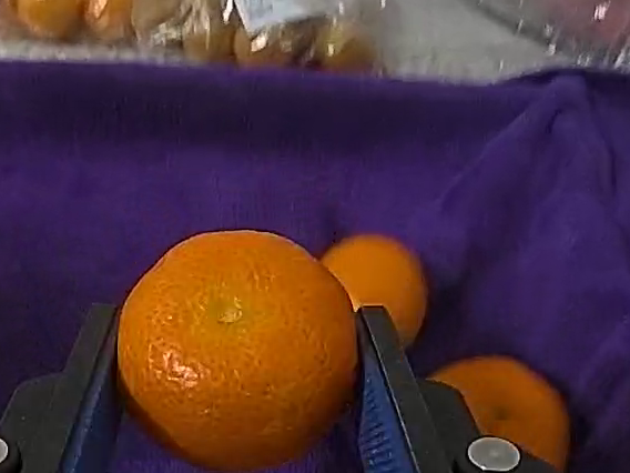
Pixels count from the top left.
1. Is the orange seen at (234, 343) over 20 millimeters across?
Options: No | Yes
Yes
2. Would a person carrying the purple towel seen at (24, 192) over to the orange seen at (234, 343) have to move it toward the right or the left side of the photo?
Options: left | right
right
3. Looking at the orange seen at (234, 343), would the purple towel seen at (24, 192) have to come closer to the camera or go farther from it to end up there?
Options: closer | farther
closer
